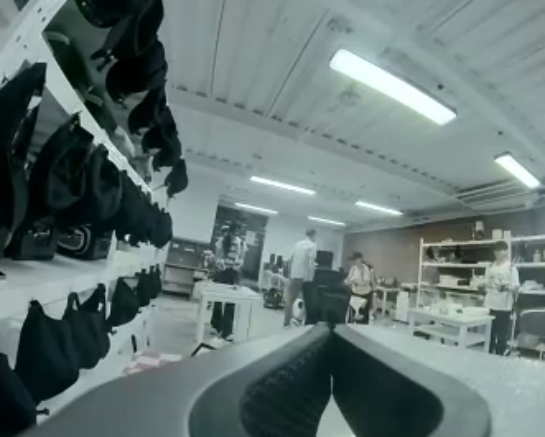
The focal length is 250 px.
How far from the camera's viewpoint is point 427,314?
222.5 cm

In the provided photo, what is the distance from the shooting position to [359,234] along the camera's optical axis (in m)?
5.264

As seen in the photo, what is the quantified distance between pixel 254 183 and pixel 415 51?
3907 millimetres

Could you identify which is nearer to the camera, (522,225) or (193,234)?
(522,225)

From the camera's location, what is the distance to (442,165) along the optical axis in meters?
3.185

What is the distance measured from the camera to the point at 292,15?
1.520 metres

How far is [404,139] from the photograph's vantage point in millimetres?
2790

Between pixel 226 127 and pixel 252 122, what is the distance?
681 mm

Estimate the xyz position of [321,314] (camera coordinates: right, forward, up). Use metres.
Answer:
(0.453, 2.292, -0.930)

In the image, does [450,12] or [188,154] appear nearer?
[450,12]

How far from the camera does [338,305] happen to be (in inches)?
87.51

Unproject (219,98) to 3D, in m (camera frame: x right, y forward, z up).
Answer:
(-0.667, 2.823, 1.423)

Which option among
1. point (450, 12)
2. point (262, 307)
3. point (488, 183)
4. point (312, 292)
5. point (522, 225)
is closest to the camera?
point (450, 12)

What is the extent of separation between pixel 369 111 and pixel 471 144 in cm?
147.8

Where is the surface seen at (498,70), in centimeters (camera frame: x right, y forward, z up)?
(180.6, 131.3, 123.9)

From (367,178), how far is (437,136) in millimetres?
1784

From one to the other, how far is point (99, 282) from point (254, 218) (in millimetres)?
4295

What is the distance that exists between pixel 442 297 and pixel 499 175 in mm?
2507

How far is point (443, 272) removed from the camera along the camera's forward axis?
13.358 ft

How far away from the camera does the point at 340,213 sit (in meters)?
4.971

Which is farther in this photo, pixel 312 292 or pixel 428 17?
pixel 312 292

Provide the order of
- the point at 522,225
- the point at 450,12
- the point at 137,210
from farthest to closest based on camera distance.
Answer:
1. the point at 522,225
2. the point at 450,12
3. the point at 137,210

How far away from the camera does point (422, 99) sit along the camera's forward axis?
1562 millimetres
